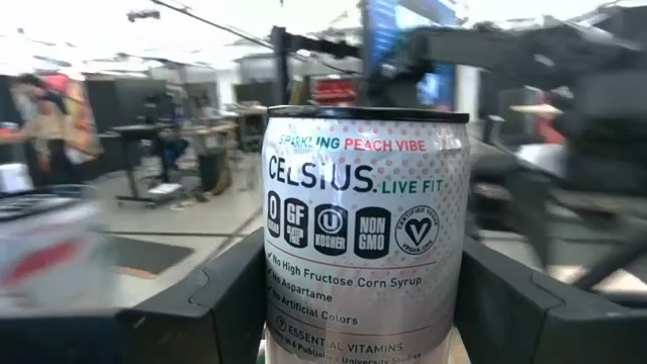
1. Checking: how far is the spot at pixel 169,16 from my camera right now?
454.5cm
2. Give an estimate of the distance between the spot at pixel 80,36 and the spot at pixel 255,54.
230.1cm
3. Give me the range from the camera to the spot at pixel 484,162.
26.8cm
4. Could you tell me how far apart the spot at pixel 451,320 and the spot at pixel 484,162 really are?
21.3cm
